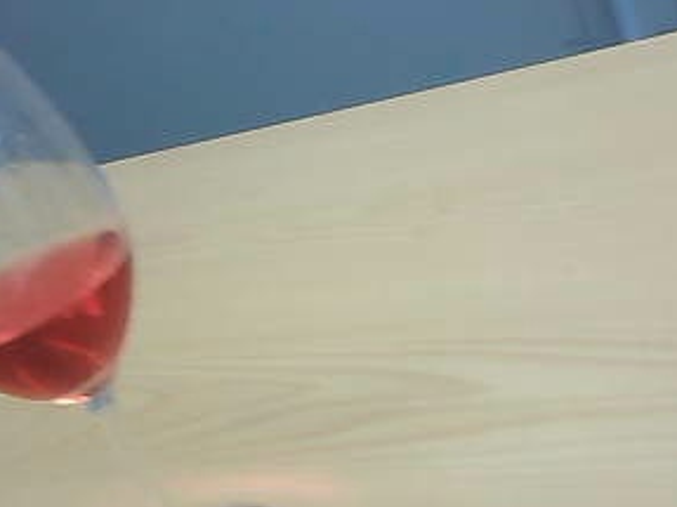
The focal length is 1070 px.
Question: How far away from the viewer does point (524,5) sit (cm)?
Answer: It's roughly 200.4 centimeters from the lens.

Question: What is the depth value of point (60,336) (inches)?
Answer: The camera is 12.7 inches from point (60,336).

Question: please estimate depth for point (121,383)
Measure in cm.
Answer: About 57.3 centimeters from the camera.

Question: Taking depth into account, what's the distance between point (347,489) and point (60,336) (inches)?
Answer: It's about 5.6 inches.

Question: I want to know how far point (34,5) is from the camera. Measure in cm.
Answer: 245.1 centimeters.

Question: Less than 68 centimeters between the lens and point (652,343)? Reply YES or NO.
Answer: YES.

